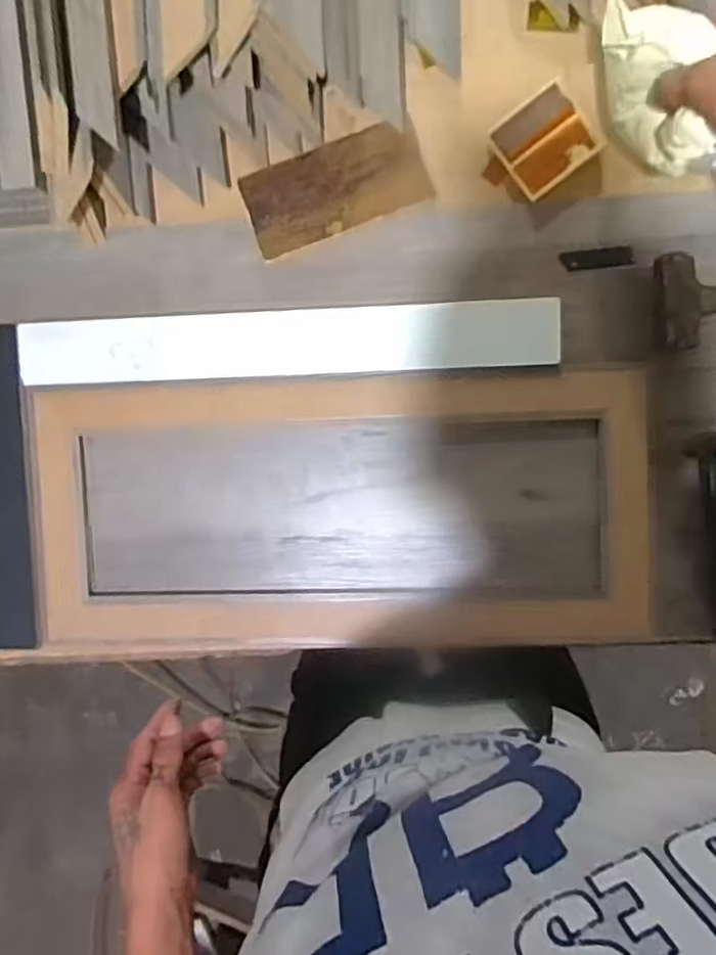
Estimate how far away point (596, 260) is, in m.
0.54
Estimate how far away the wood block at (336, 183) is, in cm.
55.6
